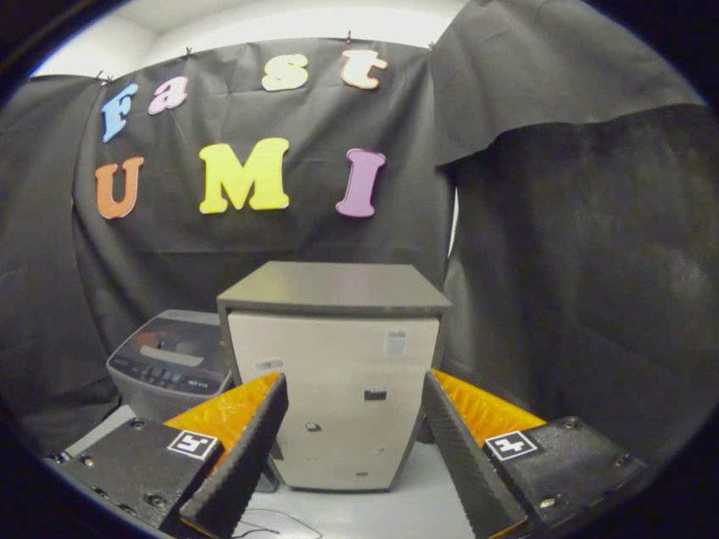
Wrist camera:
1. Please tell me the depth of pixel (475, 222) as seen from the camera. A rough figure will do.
about 836 millimetres
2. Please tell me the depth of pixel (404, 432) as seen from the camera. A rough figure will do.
about 492 millimetres
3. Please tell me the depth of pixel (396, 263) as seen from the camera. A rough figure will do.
about 1057 millimetres
